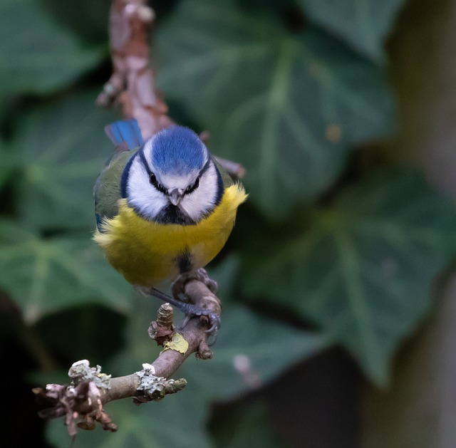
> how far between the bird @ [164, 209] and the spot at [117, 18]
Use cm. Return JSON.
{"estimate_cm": 6.9}
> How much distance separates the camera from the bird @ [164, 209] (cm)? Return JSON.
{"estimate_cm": 27.8}
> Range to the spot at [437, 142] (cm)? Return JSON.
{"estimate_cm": 39.7}
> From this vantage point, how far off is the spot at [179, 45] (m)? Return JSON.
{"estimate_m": 0.371}
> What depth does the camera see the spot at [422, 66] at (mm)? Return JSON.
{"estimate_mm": 399}
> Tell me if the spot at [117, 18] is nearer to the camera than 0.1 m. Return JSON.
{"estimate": false}
